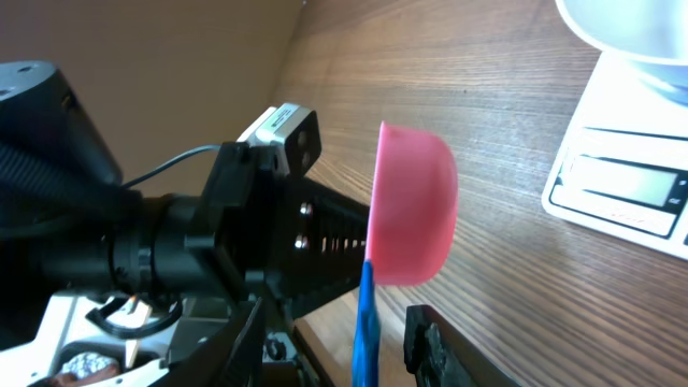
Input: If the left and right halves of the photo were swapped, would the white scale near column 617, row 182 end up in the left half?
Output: yes
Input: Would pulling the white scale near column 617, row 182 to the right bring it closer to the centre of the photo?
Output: no
